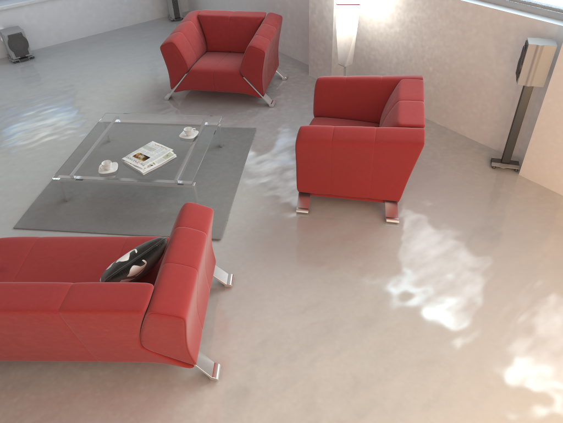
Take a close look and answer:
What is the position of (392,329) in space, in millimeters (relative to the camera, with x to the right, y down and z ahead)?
(689, 730, 3033)

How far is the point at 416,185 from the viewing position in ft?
13.7

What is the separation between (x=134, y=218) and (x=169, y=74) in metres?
2.11

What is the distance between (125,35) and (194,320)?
5.92 metres

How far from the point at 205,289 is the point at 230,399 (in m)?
0.66

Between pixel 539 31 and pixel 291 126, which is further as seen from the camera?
pixel 291 126

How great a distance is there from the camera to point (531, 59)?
369 cm

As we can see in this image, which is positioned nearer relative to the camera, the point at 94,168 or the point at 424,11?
the point at 94,168

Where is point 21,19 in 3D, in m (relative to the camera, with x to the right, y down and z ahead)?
(-3.56, -2.63, 6.68)

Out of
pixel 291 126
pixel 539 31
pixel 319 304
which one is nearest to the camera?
pixel 319 304

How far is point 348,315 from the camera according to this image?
3127 mm

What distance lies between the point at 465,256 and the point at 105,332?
2.47 meters

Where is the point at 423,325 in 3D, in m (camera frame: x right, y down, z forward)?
(0.89, 0.71, 3.04)

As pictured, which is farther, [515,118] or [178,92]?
[178,92]

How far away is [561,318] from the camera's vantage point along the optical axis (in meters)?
3.05

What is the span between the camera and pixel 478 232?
3694 mm

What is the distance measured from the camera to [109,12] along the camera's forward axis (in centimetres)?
735

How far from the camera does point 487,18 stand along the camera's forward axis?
4.09 metres

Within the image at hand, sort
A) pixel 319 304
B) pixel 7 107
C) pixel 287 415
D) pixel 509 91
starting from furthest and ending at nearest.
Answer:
1. pixel 7 107
2. pixel 509 91
3. pixel 319 304
4. pixel 287 415

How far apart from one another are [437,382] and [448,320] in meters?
0.46

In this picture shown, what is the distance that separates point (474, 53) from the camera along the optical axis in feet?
14.2

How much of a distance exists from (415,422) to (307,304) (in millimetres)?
974

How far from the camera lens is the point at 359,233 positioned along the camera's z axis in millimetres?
3728
